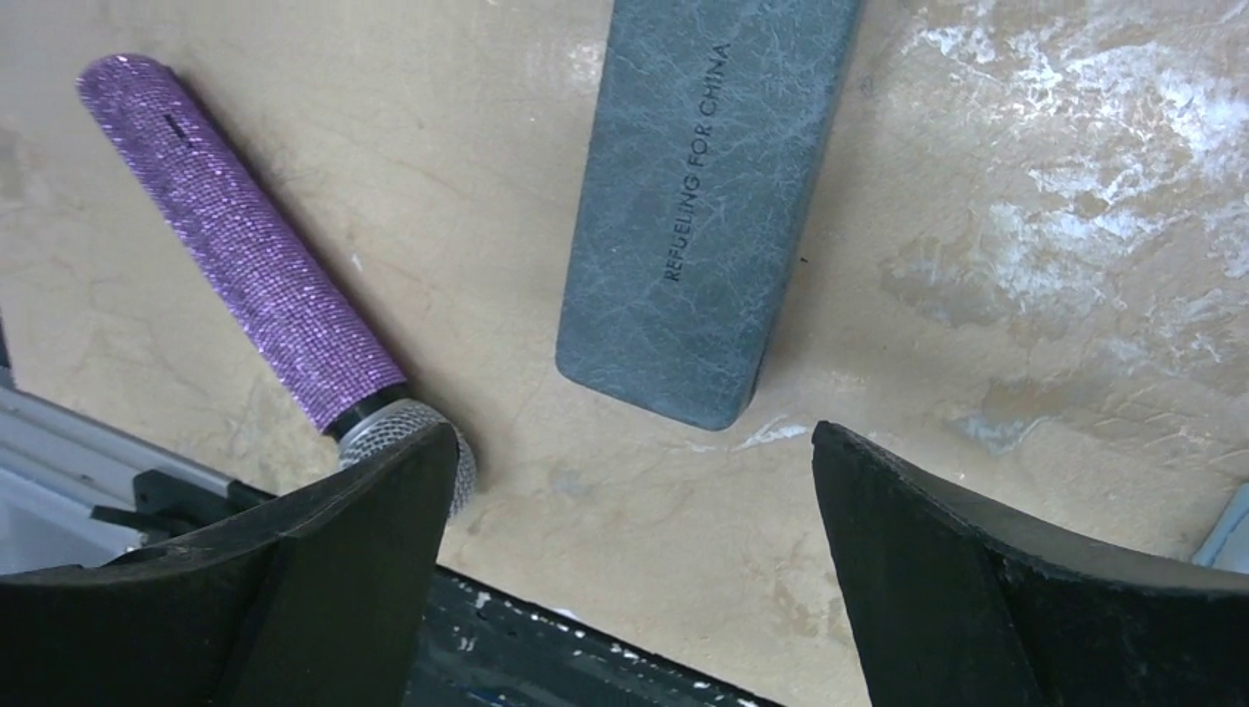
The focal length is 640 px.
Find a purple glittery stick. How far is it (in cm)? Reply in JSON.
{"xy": [327, 357], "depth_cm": 25.6}
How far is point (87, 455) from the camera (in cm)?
40.4
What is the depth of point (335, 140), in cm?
26.9
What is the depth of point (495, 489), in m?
0.290
